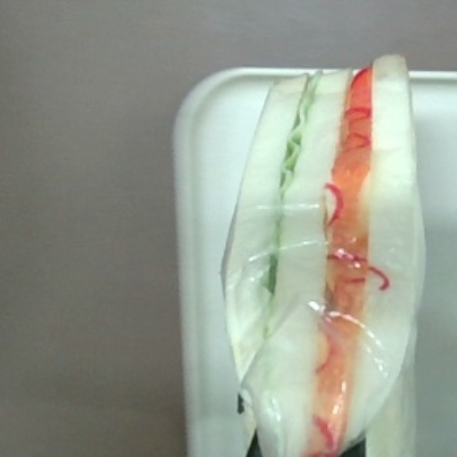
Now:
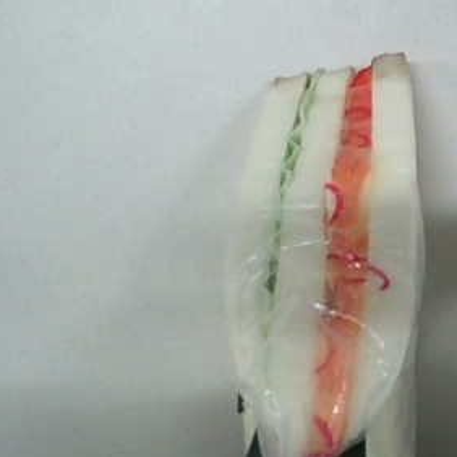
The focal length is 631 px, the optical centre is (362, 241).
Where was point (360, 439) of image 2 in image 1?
moved
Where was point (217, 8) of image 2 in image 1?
out of view
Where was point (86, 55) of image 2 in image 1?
hidden
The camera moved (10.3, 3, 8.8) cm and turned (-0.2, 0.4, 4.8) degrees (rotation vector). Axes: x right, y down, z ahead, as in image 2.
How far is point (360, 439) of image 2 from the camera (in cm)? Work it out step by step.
Same point in image 1: it moved, so can't triangulate
Estimated depth ≈ 13.0 cm
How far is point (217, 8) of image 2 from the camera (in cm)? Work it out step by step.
Same point in image 1: out of view, so can't triangulate
Estimated depth ≈ 21.3 cm
